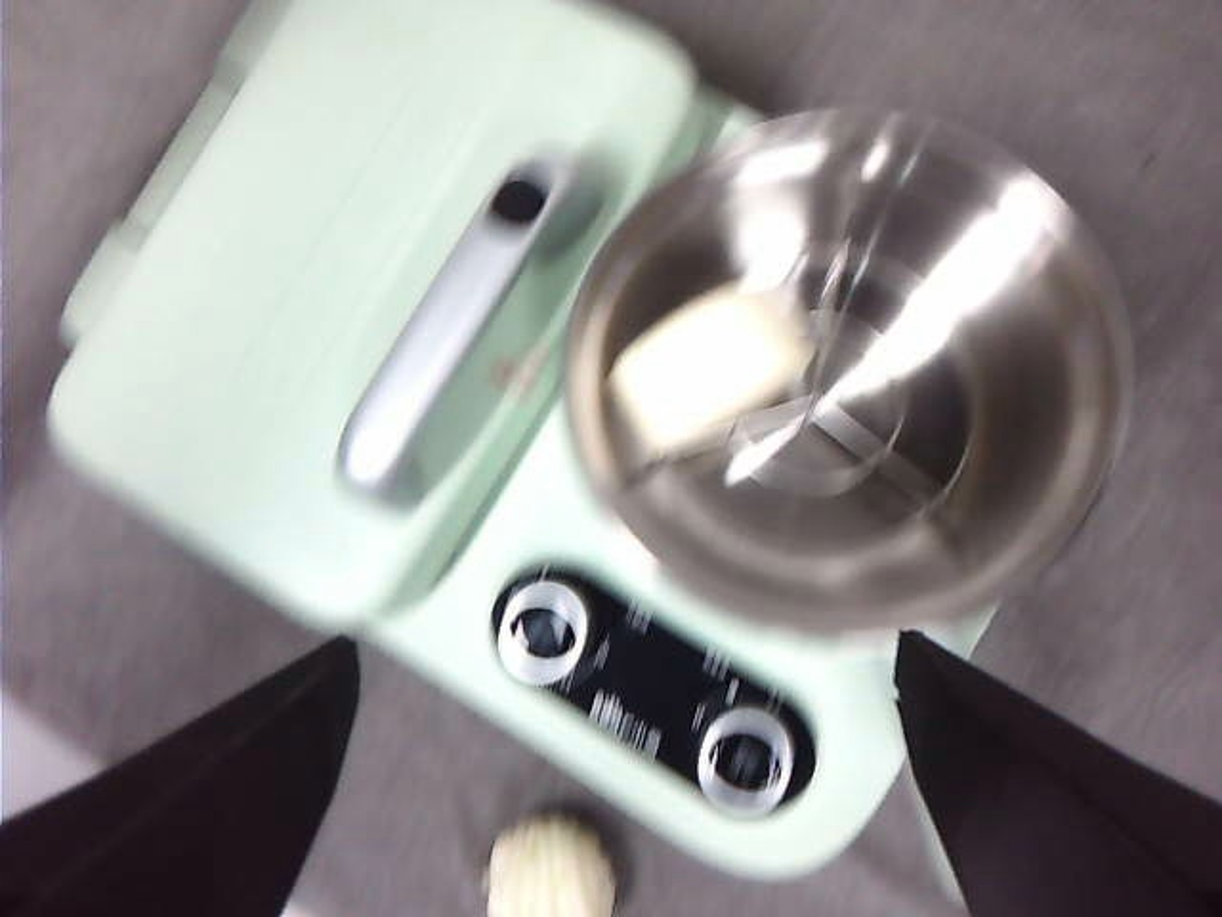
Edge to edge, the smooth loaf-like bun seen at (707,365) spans 4 centimetres.
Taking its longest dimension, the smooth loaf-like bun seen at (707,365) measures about 6 centimetres.
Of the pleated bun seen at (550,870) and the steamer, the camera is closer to the steamer.
